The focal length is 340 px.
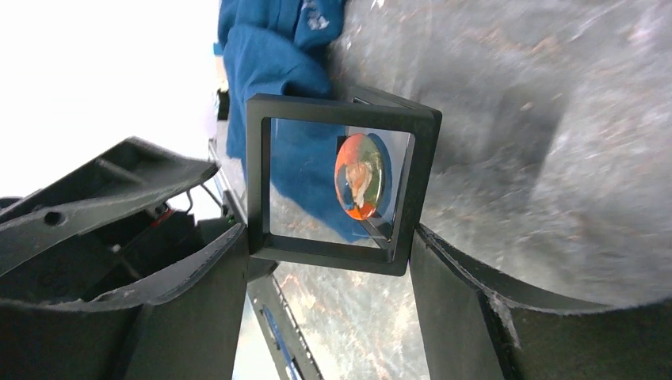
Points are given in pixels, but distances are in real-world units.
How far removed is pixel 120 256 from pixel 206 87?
0.596 meters

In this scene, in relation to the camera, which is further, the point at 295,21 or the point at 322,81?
the point at 295,21

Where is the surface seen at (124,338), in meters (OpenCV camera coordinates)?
(-0.035, 0.024, 0.056)

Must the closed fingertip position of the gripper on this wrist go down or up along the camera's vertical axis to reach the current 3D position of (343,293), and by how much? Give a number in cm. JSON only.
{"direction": "down", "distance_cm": 6.9}

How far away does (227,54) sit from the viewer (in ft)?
1.381

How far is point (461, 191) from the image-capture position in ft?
0.554

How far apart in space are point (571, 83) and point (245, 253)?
135mm

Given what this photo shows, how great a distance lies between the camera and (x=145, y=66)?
2.171 ft

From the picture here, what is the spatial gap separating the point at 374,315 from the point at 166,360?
0.643 ft

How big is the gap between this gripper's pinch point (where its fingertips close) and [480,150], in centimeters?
7.8

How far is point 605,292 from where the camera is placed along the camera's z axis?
118 mm

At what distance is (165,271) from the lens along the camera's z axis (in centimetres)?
9.3

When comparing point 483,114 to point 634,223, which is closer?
point 634,223

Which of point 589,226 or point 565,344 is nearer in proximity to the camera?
point 565,344

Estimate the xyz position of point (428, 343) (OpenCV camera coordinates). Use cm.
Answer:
(3.2, 5.2, 11.6)

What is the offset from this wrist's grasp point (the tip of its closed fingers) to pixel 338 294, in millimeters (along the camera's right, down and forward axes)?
(5, 73, 145)

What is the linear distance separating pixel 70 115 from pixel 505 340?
81.0cm

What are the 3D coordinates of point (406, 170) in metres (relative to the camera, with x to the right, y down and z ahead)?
(0.027, -0.008, 0.130)

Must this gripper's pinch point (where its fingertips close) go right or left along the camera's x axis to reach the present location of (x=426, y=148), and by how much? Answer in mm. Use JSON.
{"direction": "right", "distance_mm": 35}

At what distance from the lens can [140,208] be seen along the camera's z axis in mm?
175

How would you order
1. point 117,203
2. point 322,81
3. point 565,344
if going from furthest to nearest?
1. point 322,81
2. point 117,203
3. point 565,344

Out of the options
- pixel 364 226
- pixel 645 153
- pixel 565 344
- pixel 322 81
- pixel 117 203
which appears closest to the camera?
pixel 565 344

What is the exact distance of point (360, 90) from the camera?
23.0 centimetres

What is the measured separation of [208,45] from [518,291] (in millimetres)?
752

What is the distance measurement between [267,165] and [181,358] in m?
0.076

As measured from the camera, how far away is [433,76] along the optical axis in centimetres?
17.8

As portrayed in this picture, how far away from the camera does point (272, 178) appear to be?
0.147m
